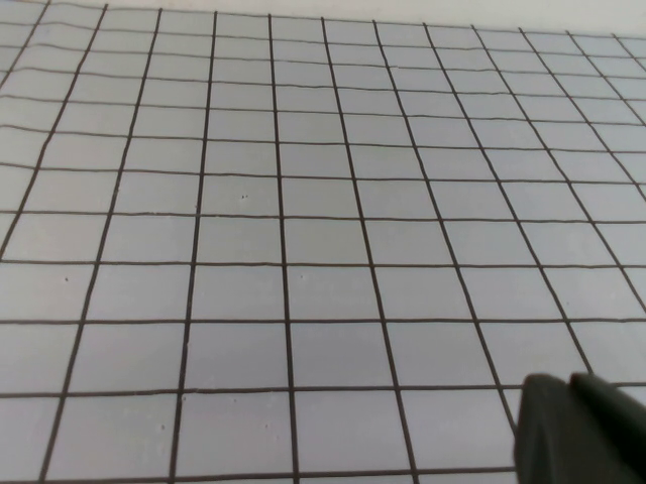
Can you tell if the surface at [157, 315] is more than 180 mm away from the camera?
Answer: Yep
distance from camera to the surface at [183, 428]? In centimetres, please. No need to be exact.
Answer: 31 cm
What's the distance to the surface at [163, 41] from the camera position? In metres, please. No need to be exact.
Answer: 0.60 m
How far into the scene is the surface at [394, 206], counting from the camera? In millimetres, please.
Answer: 469 mm
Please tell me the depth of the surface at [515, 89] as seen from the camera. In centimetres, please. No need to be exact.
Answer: 63 cm
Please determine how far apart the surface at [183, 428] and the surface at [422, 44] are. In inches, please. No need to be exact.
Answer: 20 in
